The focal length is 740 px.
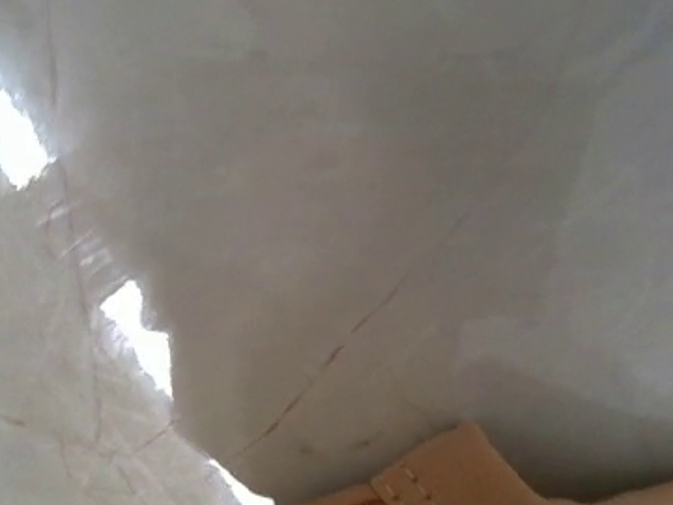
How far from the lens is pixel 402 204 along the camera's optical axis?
0.079m

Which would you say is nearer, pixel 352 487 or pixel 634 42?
pixel 634 42

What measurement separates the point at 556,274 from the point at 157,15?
0.049 meters

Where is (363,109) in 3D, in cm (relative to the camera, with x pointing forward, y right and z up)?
(7.4, 0.3, 1.4)

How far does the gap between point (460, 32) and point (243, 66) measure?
0.068 feet

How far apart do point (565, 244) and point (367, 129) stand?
25mm

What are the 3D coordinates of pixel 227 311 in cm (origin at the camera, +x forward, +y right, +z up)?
(8.5, -1.3, -0.7)

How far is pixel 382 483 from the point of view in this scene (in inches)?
3.61

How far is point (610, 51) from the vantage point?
72 mm

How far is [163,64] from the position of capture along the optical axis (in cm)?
7.2

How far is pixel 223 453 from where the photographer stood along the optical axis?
0.308ft

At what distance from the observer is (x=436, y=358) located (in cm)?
8.7

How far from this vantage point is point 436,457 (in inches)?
3.57

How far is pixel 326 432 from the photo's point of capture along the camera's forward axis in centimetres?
9.2

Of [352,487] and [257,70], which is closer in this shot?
[257,70]

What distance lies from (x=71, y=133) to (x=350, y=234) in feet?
0.103

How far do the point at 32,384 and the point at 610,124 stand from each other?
7.3 cm

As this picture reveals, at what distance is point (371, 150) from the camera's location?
7.6cm

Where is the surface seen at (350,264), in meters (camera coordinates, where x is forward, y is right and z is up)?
(0.082, 0.001, -0.001)
